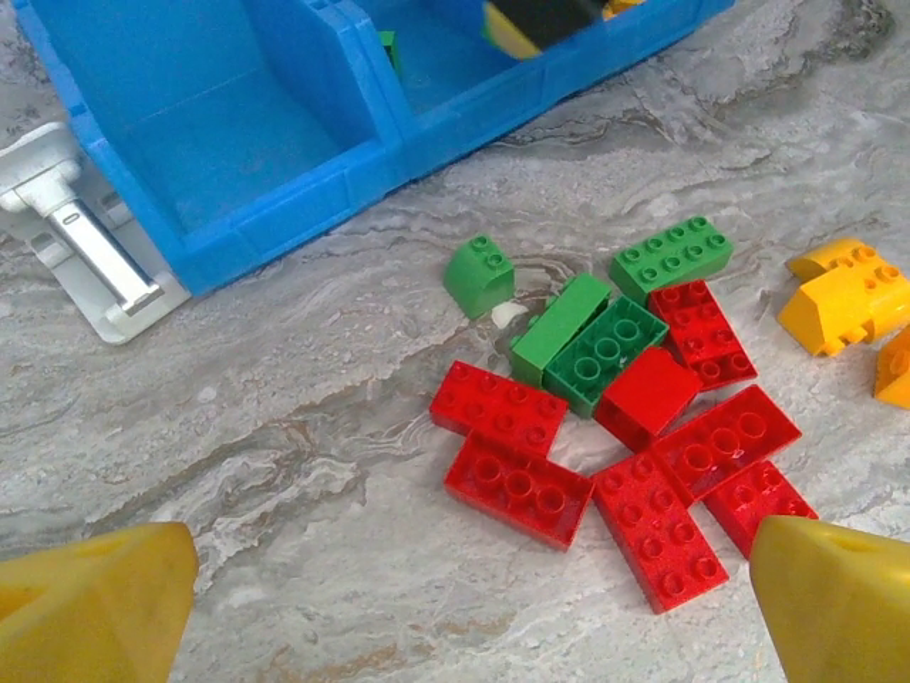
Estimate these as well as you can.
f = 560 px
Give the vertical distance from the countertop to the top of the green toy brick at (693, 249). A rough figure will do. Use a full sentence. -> Measured up from the countertop, the highest point of the green toy brick at (693, 249) is at 2cm.
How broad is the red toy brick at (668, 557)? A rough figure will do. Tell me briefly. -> The red toy brick at (668, 557) is roughly 3cm across.
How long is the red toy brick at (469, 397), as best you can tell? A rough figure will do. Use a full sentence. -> The span of the red toy brick at (469, 397) along its longest direction is 6cm.
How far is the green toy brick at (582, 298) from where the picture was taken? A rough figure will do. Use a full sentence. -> Along the camera's viewing axis, the green toy brick at (582, 298) is 30cm out.
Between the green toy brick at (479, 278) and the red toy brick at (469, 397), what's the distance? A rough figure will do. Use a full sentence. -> From the green toy brick at (479, 278) to the red toy brick at (469, 397) it is 7cm.
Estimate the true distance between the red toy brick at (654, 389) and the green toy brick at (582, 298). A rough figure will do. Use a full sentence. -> Between the red toy brick at (654, 389) and the green toy brick at (582, 298), the distance is 6cm.
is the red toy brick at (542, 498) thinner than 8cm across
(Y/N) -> Y.
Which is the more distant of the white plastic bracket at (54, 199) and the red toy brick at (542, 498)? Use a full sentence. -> Depth comparison of the white plastic bracket at (54, 199) and the red toy brick at (542, 498): the farther is the white plastic bracket.
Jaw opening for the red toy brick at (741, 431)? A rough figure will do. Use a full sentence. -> The breadth of the red toy brick at (741, 431) is about 3cm.
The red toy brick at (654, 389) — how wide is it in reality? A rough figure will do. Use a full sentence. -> A gripper closing on the red toy brick at (654, 389) needs an opening of about 3cm.
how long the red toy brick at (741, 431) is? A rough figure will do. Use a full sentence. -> Judging from the image, the red toy brick at (741, 431) is about 6cm long.
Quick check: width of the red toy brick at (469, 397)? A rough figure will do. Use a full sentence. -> The breadth of the red toy brick at (469, 397) is about 3cm.
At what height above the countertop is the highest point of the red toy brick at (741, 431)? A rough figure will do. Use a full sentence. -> Measured up from the countertop, the highest point of the red toy brick at (741, 431) is at 2cm.
